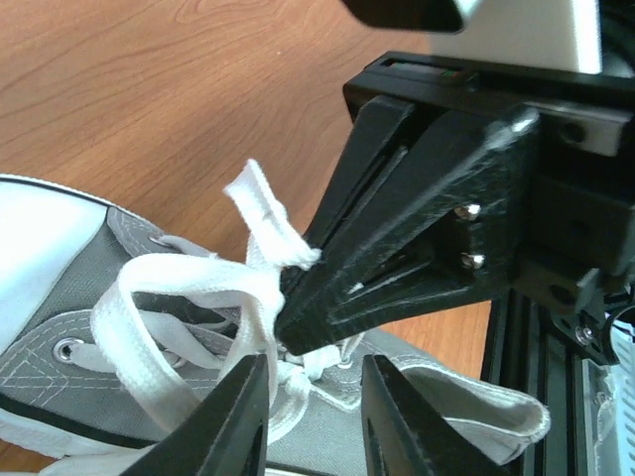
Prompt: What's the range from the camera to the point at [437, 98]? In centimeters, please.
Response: 11.2 centimeters

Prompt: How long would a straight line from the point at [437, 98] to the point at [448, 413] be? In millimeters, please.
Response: 135 millimeters

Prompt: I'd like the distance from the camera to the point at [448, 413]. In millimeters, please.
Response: 172 millimeters

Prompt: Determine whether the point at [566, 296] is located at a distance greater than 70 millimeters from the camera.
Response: Yes

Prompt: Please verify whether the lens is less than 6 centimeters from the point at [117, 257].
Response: No

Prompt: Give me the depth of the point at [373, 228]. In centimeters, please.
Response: 10.2 centimeters

